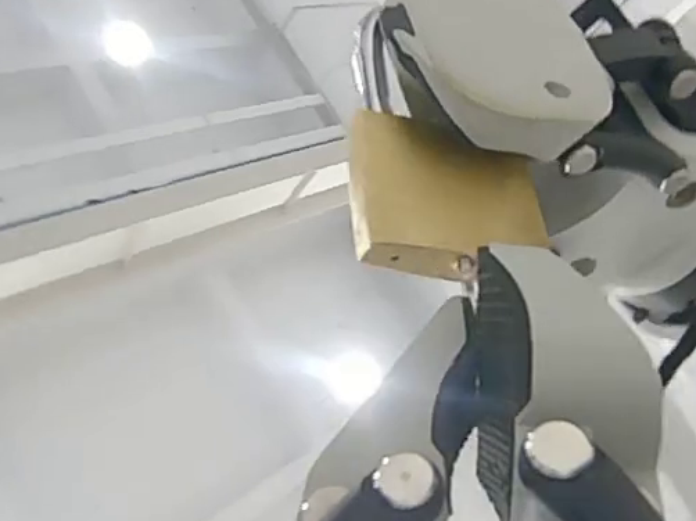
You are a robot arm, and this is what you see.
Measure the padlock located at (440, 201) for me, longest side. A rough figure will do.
42 mm
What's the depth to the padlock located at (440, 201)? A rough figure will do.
131 mm
